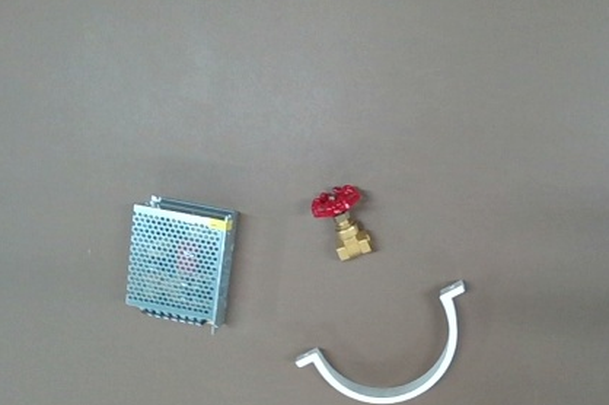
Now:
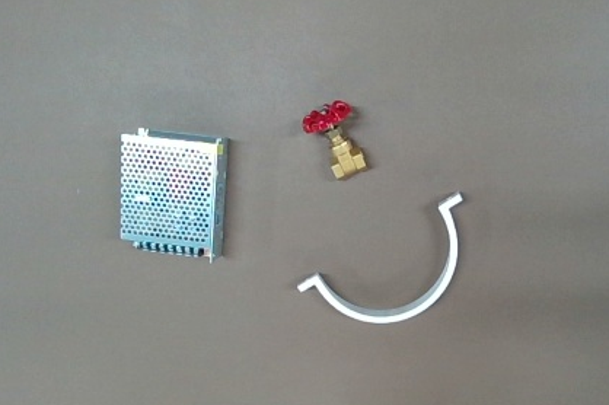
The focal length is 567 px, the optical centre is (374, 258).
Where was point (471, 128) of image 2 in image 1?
[478, 220]
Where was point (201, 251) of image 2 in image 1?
[204, 321]
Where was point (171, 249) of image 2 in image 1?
[174, 318]
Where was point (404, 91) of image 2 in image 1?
[414, 179]
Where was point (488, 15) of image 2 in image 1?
[502, 111]
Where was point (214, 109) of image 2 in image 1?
[226, 183]
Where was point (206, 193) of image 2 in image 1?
[212, 267]
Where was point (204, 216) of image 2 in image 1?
[209, 289]
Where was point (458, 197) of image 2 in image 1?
[460, 287]
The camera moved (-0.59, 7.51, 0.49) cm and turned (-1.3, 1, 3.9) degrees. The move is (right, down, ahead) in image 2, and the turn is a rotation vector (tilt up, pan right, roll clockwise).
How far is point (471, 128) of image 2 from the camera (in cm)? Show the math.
Same point in image 1: (478, 220)
Lens distortion: small
Corrected for the turn = (478, 220) rotated by (1.3, -1, -3.9) degrees = (465, 201)
Disparity in y = 201 - 128 = 73 px
Pixels from centre = 201 - 258 = -57 px
Depth = (focal length * move down - pixels from centre * move ahead) / disparity = (567 * 7.51 - (-57) * 0.49) / 73 = (4258.17 - (-27.93)) / 73 = 4286.1 / 73 = 58.7 cm
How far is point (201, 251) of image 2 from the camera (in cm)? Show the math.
Same point in image 1: (204, 321)
Lens distortion: small
Corrected for the turn = (204, 321) rotated by (1.3, -1, -3.9) degrees = (198, 320)
Disparity in y = 320 - 251 = 69 px
Pixels from centre = 320 - 258 = 62 px
Depth = (focal length * move down - pixels from centre * move ahead) / disparity = (567 * 7.51 - 62 * 0.49) / 69 = (4258.17 - 30.38) / 69 = 4227.79 / 69 = 61.3 cm
